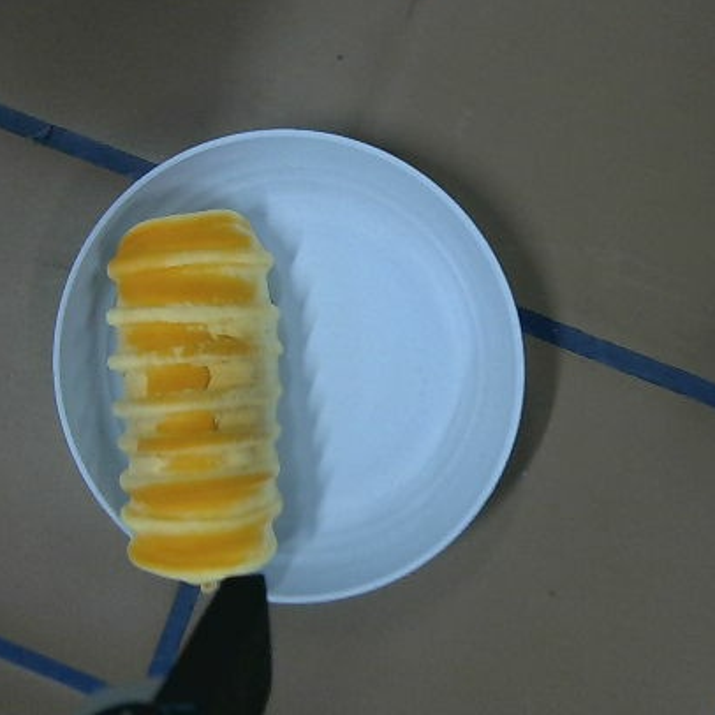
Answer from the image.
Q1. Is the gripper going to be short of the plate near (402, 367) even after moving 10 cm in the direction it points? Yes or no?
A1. Yes.

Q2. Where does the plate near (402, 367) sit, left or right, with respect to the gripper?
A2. Left.

